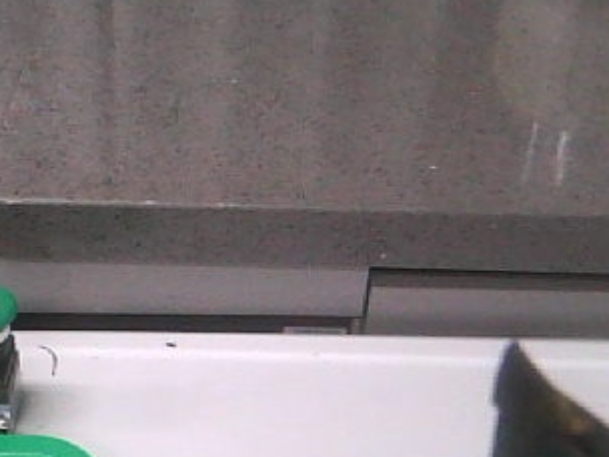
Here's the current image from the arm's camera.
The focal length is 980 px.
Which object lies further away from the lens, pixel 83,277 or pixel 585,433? pixel 83,277
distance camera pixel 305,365 roughly 58.4 cm
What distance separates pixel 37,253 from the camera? roughly 55.1 cm
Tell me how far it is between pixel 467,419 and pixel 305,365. roughly 9.3 cm
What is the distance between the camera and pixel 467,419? roughly 56.1 cm
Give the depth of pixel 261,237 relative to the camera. roughly 56.0 cm
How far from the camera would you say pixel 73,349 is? roughly 57.5 cm
